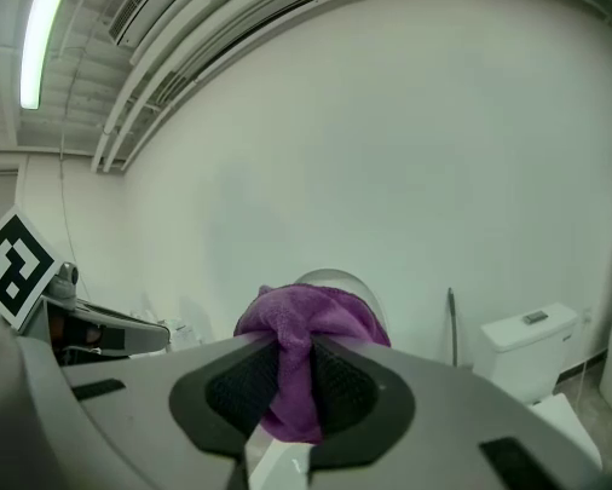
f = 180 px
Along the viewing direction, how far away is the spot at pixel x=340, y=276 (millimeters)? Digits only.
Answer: 591
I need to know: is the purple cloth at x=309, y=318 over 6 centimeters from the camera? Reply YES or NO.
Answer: YES
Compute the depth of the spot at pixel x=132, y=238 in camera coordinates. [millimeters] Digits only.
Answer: 1904
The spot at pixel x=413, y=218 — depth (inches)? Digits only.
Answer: 29.0
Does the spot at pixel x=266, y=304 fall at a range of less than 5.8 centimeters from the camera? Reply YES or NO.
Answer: NO
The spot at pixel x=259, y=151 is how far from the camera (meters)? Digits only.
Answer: 0.993
